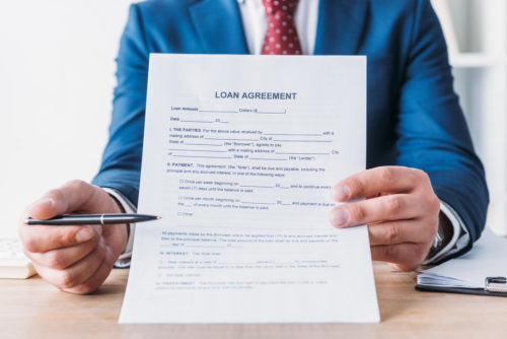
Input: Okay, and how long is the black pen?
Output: It measures roughly 14 cm.
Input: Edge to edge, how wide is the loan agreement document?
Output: 23 cm, roughly.
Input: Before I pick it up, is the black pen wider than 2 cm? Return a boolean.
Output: False
